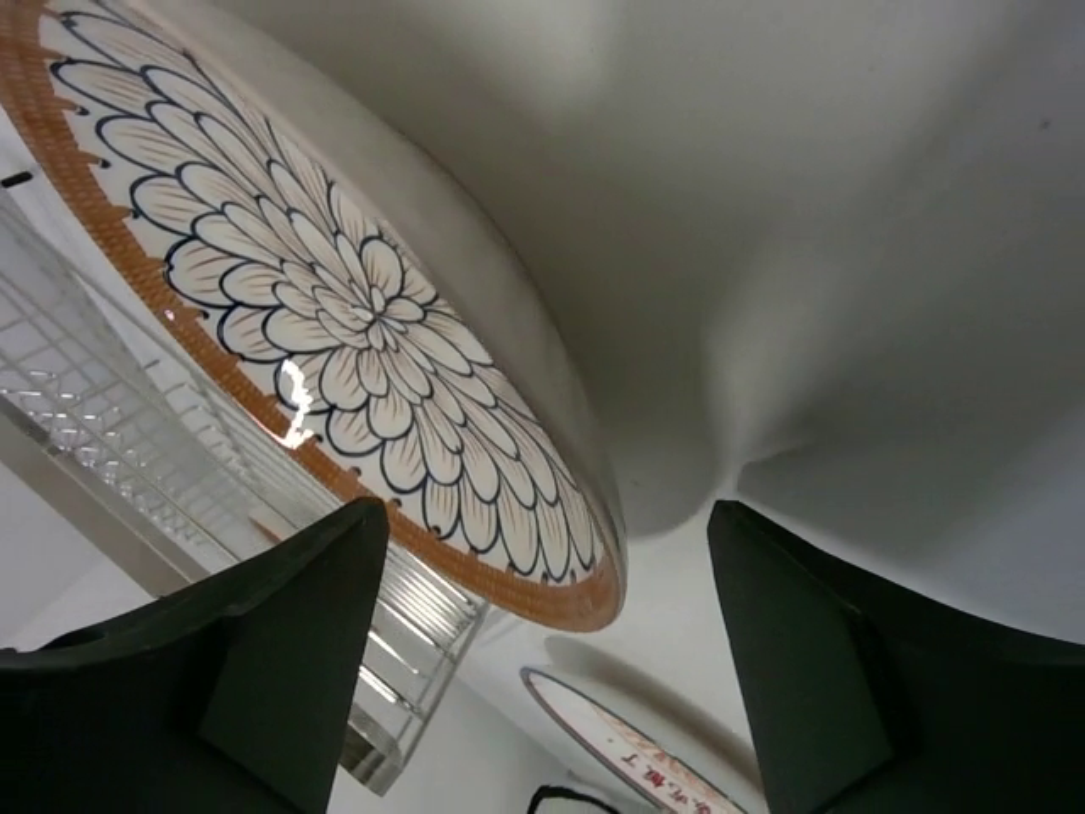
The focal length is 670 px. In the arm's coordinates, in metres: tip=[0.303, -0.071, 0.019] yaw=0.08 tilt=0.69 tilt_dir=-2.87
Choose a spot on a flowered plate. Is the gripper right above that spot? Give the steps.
Flowered plate: pixel (280, 278)
Spot straight below the gripper: (625, 417)
Gap right in the picture: about -0.126 m
Gap up in the picture: about -0.020 m (as if seen from straight overhead; perspective puts the point's pixel above the landing spot)
Picture right, in the arm's axes = (cos(yaw), sin(yaw)) = (cos(0.08), sin(0.08)) = (0.997, 0.080)
Picture up, in the arm's axes = (-sin(yaw), cos(yaw)) = (-0.080, 0.997)
Move = gap right * picture right + gap up * picture up = -0.126 * (0.997, 0.080) + (-0.020) * (-0.080, 0.997) = (-0.124, -0.030) m
Target = tip + move = (0.303, -0.071) + (-0.124, -0.030) = (0.179, -0.101) m
Distance to move = sqrt((-0.124)^2 + (-0.030)^2) = 0.128 m
Lined up (within 0.02 m)? 0.128 >= 0.02, so no
